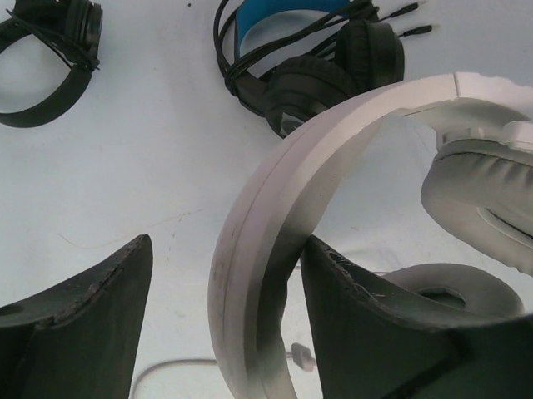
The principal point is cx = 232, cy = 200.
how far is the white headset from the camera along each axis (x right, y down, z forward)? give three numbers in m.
[0.105, -0.007, 0.137]

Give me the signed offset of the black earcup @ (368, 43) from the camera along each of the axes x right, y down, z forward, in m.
[0.126, -0.145, 0.329]

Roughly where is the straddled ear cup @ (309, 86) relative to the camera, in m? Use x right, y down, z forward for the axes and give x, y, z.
[0.069, -0.102, 0.322]

